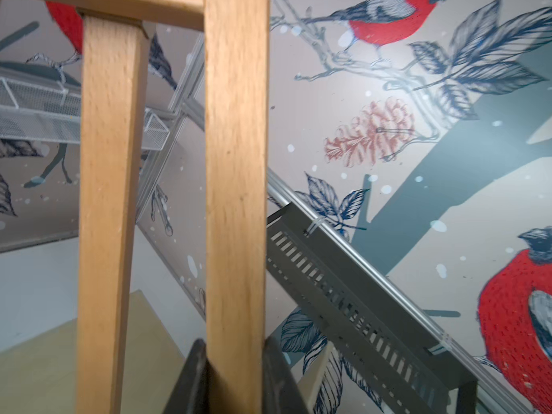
**Quick check: how far is the spot at (12, 350) from the spot at (121, 295) (m)? Number only.**
0.562

**Quick check: how far is the spot at (156, 8) from the spot at (475, 241) (m)? Number only.**
0.589

**Quick check: how far is the spot at (231, 249) from the spot at (468, 42) (m)? Number only.**
0.591

**What's the distance from my viewpoint to the spot at (475, 241) (m)? Number only.**
0.520

**So how far away from us is the spot at (121, 295) in this picture (m)? Number only.**
0.087

**Which is more close to camera, the spot at (105, 150) or the spot at (12, 350)?**
spot at (105, 150)

**What's the camera's distance to the spot at (231, 249) (m)? Number only.**
0.079

